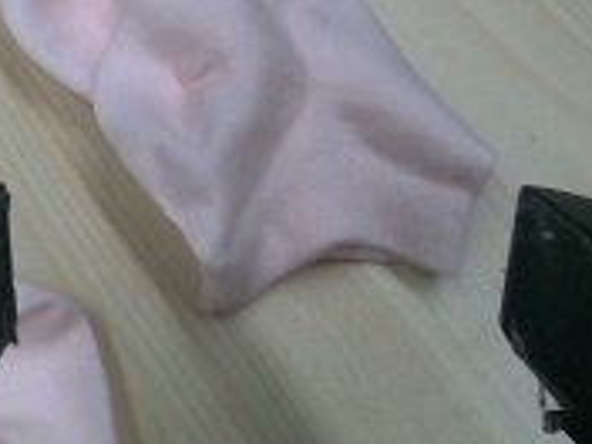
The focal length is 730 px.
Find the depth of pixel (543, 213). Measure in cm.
9.5 cm

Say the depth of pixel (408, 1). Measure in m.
0.189 m

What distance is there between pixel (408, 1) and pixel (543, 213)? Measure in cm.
10.9 cm

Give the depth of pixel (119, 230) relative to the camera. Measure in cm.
16.4 cm

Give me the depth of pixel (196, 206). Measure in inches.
5.6 in

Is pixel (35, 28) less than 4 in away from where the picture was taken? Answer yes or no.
no

